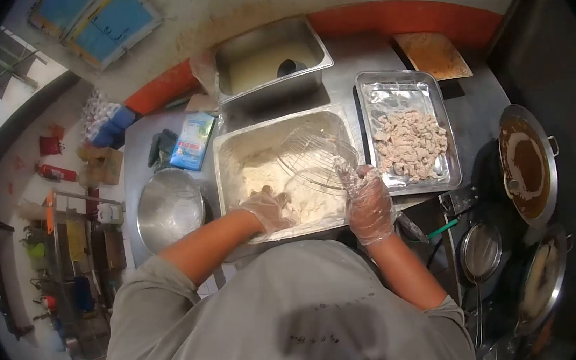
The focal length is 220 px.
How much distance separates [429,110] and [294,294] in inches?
25.21

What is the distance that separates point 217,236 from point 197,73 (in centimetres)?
50.6

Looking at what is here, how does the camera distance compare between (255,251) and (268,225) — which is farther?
(255,251)

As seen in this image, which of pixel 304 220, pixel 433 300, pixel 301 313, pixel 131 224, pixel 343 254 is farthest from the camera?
pixel 131 224

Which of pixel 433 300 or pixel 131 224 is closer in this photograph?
pixel 433 300

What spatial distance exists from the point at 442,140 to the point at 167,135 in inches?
34.83

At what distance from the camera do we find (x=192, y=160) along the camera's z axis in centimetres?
64.9

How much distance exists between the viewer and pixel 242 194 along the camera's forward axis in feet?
1.885

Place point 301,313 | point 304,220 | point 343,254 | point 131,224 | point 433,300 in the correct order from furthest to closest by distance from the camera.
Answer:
point 131,224 > point 304,220 > point 343,254 > point 433,300 > point 301,313

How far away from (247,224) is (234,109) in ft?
1.346

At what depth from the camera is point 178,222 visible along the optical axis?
633mm

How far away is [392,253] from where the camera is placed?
1.119ft

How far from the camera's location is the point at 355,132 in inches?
23.38

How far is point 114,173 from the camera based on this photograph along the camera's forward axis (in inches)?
65.38

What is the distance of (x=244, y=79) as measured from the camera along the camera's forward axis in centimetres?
62.6

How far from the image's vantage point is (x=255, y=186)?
1.975 ft

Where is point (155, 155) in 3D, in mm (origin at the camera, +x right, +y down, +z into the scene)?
(-471, -88, 662)

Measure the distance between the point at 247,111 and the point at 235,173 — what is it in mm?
224

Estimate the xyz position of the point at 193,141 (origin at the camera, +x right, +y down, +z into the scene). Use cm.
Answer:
(-30.8, -12.7, 65.1)

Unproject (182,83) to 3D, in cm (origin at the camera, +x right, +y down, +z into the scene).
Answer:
(-38.7, -35.1, 66.1)

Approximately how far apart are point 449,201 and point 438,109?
0.342 meters

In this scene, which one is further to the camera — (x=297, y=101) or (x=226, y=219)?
(x=297, y=101)

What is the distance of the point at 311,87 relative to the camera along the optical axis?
23.56 inches
